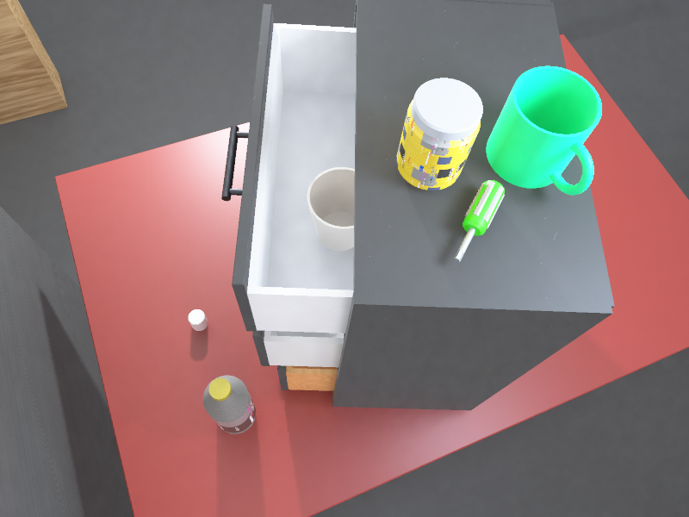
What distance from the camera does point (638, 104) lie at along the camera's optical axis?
231.2 centimetres

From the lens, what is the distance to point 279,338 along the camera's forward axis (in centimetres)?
72.3

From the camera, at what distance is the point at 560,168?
1.857ft

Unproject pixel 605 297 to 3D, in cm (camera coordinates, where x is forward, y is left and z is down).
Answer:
(54.1, -25.3, 3.8)

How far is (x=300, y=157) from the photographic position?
78.7 cm

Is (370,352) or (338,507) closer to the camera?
(370,352)

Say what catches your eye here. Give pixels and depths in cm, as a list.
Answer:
- cup [333,207]: 73.8 cm
- cylinder [197,320]: 100.1 cm

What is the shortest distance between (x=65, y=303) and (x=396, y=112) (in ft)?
3.681

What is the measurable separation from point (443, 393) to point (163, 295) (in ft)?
1.804

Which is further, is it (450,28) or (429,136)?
(450,28)

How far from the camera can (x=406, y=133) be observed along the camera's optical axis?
1.741 ft

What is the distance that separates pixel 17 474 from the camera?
2.806 feet

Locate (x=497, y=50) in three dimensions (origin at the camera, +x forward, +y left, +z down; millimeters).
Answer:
(673, -185, -251)

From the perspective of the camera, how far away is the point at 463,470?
1.656 meters

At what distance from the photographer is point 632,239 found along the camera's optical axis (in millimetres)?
1171

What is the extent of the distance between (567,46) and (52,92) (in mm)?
1754

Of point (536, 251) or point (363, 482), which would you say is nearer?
point (536, 251)

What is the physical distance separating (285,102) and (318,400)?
1.675ft
